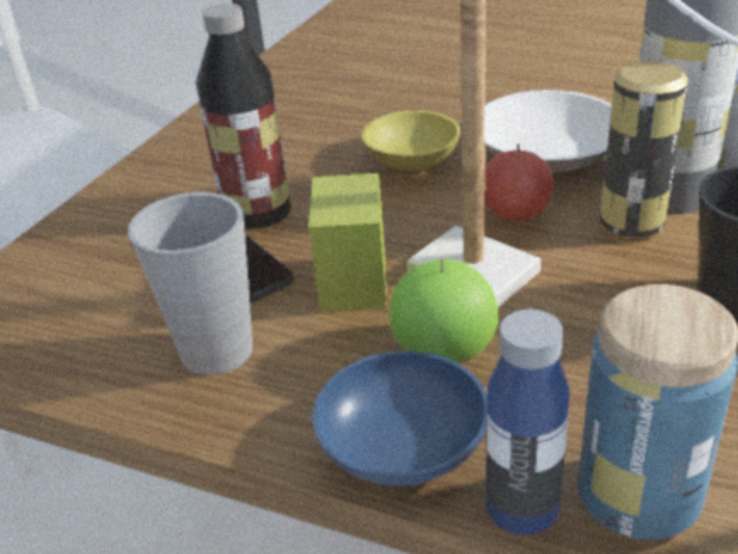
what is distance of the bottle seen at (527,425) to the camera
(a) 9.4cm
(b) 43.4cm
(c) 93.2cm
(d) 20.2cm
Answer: b
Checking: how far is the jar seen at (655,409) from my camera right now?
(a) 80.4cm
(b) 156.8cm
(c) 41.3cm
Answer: c
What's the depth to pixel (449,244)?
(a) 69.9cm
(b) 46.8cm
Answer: a
